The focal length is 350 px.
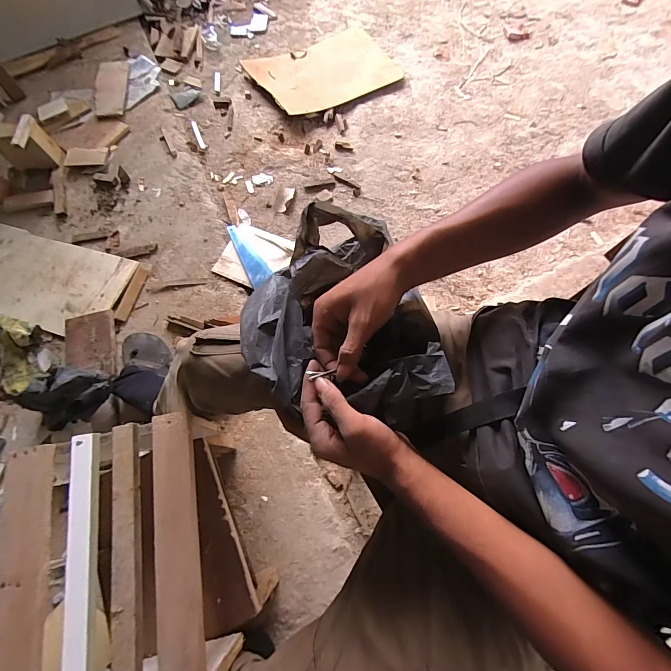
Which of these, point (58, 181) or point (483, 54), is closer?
point (58, 181)

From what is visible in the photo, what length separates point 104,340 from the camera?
0.96m

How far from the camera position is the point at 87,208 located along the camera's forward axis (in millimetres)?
1151

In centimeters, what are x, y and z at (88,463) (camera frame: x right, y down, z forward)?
(-35.2, 18.3, 52.2)

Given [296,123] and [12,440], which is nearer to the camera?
[12,440]

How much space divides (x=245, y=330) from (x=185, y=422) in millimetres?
208

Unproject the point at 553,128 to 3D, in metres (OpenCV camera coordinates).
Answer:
(0.822, -0.781, 1.293)

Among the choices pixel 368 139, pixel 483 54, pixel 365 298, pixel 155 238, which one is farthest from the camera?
pixel 483 54

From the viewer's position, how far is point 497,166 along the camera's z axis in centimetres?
123.4

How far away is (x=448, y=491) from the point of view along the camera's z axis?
323mm

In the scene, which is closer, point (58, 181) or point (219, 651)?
point (219, 651)

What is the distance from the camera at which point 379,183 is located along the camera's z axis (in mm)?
1226

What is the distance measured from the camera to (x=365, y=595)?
38.2cm

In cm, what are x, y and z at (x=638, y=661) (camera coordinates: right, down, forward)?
(21.2, 22.8, 24.7)

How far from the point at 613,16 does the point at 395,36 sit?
3.308 ft

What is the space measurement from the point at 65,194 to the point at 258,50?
965 mm

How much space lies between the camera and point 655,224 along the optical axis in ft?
0.76

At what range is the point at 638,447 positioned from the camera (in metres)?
0.23

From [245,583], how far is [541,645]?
487 millimetres

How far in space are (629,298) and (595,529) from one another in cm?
18.5

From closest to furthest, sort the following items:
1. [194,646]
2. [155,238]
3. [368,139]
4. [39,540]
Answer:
[194,646] < [39,540] < [155,238] < [368,139]

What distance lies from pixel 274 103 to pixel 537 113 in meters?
1.01

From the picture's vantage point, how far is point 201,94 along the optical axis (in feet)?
4.45
